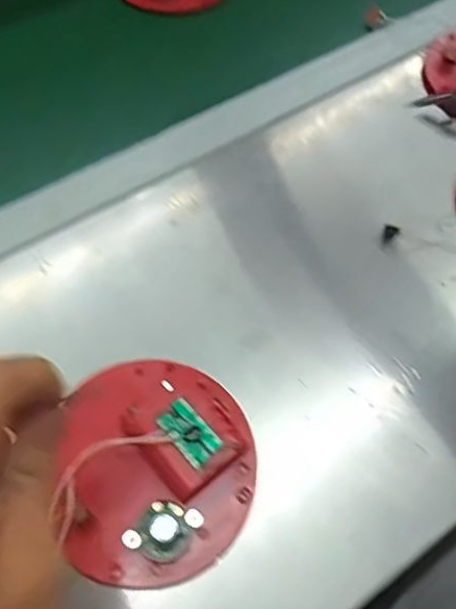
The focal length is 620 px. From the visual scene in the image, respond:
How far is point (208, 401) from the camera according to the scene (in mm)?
357

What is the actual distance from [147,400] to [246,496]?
0.250ft

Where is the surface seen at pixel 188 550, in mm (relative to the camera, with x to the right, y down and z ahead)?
(-21, 130, 334)

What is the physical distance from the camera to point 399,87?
520 mm

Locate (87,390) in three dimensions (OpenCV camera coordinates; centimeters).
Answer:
(-8.3, 5.1, 36.4)

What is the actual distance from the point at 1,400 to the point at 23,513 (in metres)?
0.040

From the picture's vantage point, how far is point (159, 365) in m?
0.381

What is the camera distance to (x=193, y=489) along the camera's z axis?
1.113 ft

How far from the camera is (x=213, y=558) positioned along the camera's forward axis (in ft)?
1.102

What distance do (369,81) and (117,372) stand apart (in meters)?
0.336

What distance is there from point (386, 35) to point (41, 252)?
369 millimetres

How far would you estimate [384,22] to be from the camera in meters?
0.560

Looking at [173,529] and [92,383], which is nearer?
[173,529]

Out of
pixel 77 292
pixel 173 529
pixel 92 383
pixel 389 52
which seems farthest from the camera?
pixel 389 52

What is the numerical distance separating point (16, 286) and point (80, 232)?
0.201 feet

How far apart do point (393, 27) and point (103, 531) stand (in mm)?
482

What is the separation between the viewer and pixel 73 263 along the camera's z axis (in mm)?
424

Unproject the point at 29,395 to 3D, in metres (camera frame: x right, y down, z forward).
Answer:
(-0.066, 0.030, 0.206)

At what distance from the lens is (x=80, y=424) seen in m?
0.350

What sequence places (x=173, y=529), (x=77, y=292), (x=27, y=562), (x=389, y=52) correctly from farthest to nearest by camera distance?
(x=389, y=52) → (x=77, y=292) → (x=173, y=529) → (x=27, y=562)

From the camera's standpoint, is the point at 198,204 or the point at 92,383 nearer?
the point at 92,383

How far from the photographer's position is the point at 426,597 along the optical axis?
19.59 inches

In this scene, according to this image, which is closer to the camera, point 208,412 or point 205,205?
point 208,412
